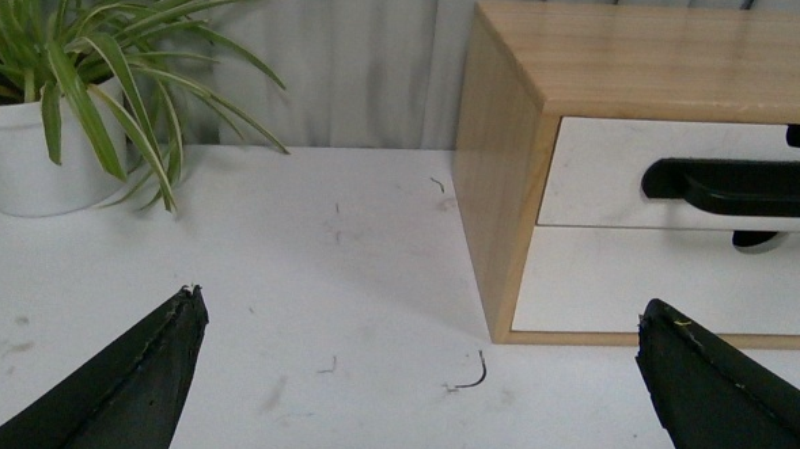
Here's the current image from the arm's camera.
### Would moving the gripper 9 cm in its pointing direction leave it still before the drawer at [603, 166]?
Yep

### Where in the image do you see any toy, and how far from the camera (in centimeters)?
I'd need a view that shows the toy, and this one doesn't.

